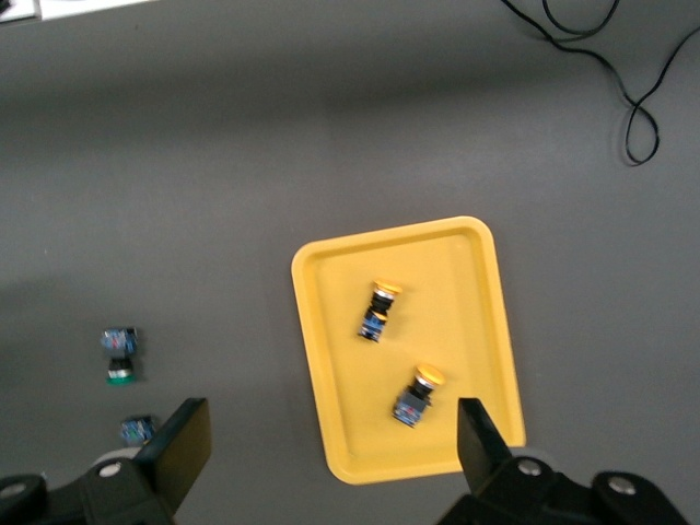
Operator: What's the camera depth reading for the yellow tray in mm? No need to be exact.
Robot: 579 millimeters
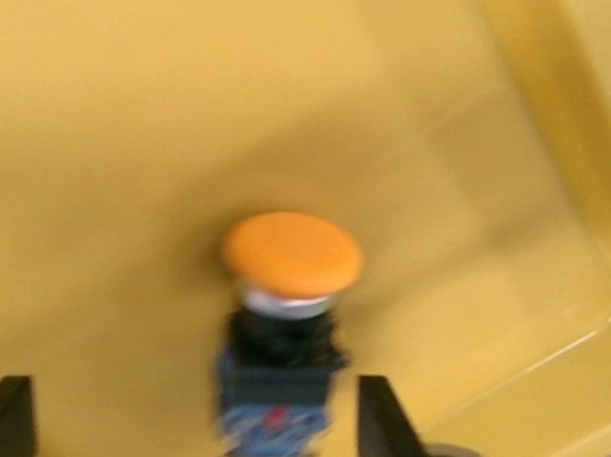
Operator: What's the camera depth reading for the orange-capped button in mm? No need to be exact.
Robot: 173 millimeters
